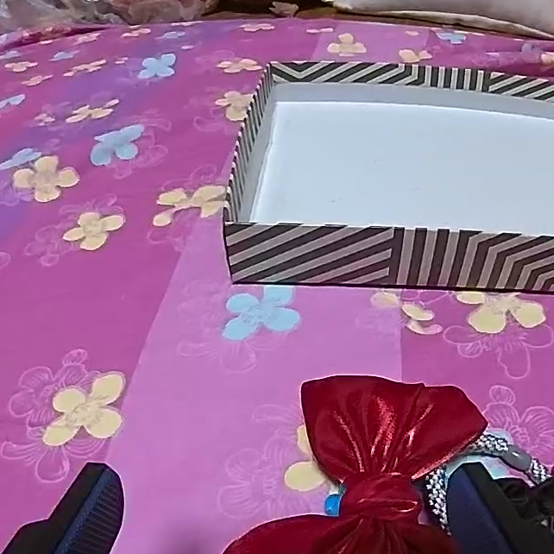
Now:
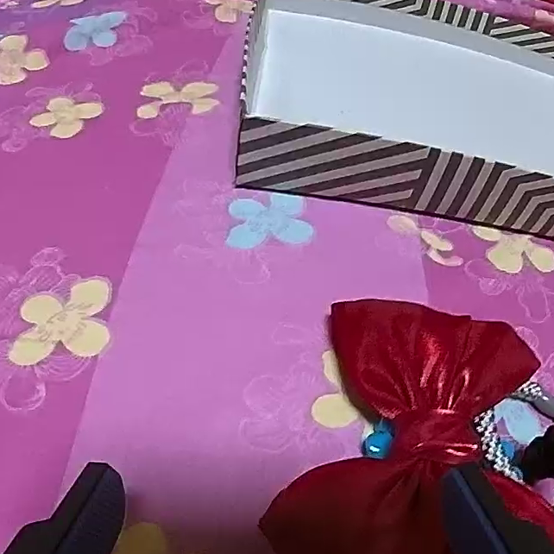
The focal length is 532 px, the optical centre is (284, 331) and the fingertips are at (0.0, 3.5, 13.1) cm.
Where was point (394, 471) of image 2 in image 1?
[335, 527]
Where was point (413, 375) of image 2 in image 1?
[363, 442]
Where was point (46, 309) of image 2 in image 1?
[72, 400]
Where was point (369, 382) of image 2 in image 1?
[326, 450]
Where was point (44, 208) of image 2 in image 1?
[73, 315]
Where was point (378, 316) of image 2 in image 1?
[338, 391]
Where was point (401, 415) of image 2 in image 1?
[349, 478]
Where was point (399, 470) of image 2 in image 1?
[342, 526]
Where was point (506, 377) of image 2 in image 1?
[452, 438]
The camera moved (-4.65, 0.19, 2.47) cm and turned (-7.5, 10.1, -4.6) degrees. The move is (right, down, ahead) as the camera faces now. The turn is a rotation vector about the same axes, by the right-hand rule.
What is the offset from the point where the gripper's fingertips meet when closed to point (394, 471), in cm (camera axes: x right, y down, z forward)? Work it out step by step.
Match in image 1: (335, 527)
Lens distortion: small
Corrected for the turn = (335, 527) rotated by (7.5, -10.1, 4.6) degrees = (228, 451)
Disparity in x = 228 − 394 = -166 px
Pixels from centre = 228 − 284 = -56 px
Depth = (focal length × move right − pixels from centre × move ahead) ÷ disparity = (532 × (-4.65) − (-56) × 2.47) ÷ (-166) = (-2473.8 − (-138.32)) ÷ (-166) = -2335.48 ÷ (-166) = 14.1 cm
Right of the camera ≈ 3.0 cm
Down from the camera ≈ 3.9 cm
Offset = (right, down, depth) − fingertips = (3.0, 3.9, 14.1) − (0.0, 3.5, 13.1) = (3.0, 0.4, 1.0) cm
Between the fingers? maybe
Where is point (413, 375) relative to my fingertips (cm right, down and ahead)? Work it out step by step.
Match in image 1: (363, 442)
Lens distortion: small
Corrected for the turn = (363, 442) rotated by (7.5, -10.1, 4.6) degrees = (262, 372)
Disparity in x = 262 − 413 = -151 px
Pixels from centre = 262 − 284 = -22 px
Depth = (focal length × move right − pixels from centre × move ahead) ÷ disparity = (532 × (-4.65) − (-22) × 2.47) ÷ (-151) = (-2473.8 − (-54.34)) ÷ (-151) = -2419.46 ÷ (-151) = 16.0 cm
Right of the camera = (x − centre x) × depth ÷ focal length = (413 − 284) × 16.0 ÷ 532 = 3.9 cm
Down from the camera = (y − centre y) × depth ÷ focal length = (375 − 331) × 16.0 ÷ 532 = 1.3 cm
Offset = (right, down, depth) − fingertips = (3.9, 1.3, 16.0) − (0.0, 3.5, 13.1) = (3.9, -2.2, 2.9) cm
Between the fingers? no
